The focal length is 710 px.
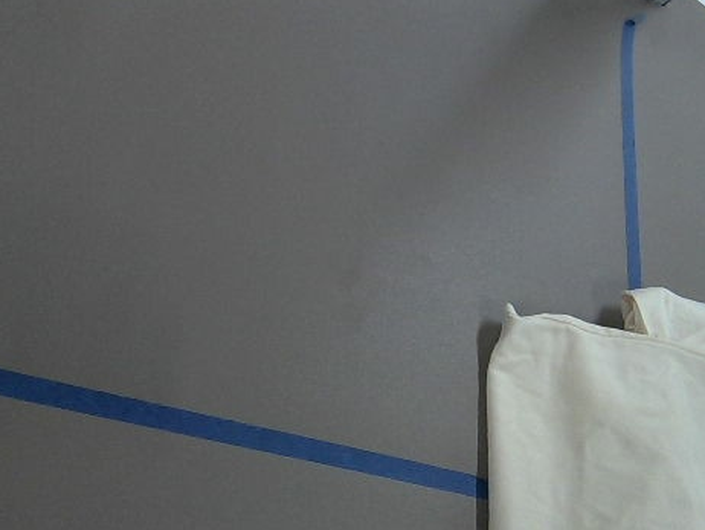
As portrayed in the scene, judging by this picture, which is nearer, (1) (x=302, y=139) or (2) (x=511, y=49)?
(1) (x=302, y=139)

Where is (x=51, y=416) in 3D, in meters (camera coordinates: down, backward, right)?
(0.059, -0.276, -0.118)

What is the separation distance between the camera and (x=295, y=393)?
0.316 meters

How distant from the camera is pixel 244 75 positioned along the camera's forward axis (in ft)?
1.224

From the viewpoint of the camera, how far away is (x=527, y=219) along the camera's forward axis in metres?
0.408

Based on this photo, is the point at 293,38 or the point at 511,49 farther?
the point at 511,49

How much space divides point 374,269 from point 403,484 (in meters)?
0.106

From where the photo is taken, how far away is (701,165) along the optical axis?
484 millimetres

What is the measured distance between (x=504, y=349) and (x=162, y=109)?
0.207 meters

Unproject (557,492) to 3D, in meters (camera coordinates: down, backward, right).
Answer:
(0.110, -0.338, 0.099)

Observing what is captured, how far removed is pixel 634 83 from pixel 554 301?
18.9 centimetres

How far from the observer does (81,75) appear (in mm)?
338

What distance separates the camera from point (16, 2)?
1.117ft

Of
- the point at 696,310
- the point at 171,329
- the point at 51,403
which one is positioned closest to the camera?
the point at 51,403

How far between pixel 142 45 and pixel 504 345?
0.773 feet

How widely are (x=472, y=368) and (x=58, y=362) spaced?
19.3 centimetres

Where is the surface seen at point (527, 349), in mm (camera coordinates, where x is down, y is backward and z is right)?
(44, -368, 91)

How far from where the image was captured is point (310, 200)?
35.8 centimetres

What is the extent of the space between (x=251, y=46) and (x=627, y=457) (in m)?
0.288

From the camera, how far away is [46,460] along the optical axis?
26.9 centimetres

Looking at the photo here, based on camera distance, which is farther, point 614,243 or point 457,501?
point 614,243

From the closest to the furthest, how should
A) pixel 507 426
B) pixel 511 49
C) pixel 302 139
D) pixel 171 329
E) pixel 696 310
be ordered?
pixel 171 329 → pixel 507 426 → pixel 302 139 → pixel 696 310 → pixel 511 49

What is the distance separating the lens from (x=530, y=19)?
0.474 m
